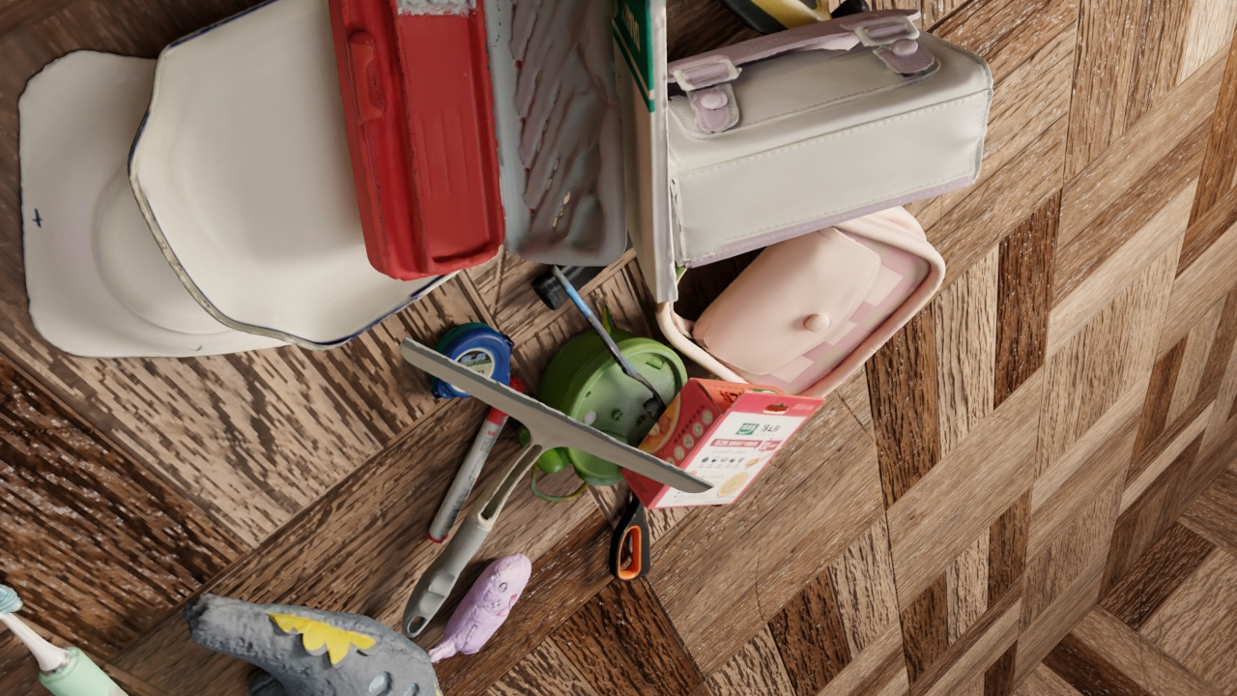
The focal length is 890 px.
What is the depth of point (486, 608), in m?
0.728
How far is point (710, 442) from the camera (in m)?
0.674
